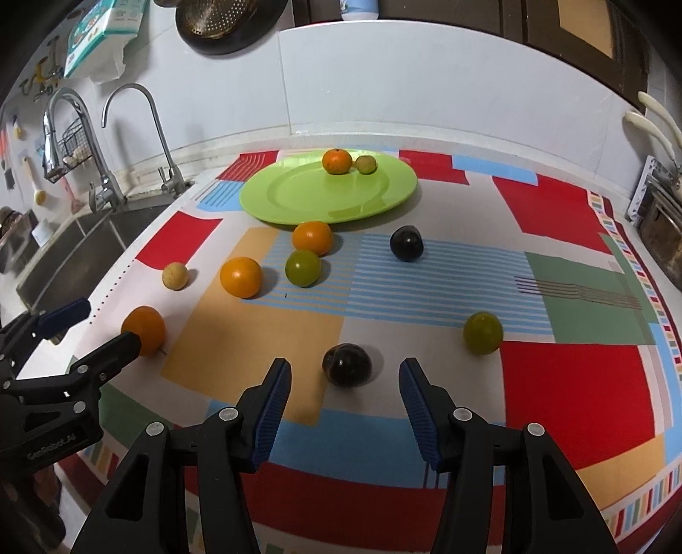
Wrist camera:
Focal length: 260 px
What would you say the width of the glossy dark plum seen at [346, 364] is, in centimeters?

2.6 cm.

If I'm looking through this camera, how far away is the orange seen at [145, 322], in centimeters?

14.9 cm.

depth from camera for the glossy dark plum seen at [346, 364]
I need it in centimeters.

13.3 cm.

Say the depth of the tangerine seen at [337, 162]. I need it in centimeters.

31.5 cm.

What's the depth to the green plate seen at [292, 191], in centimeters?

30.6 cm.

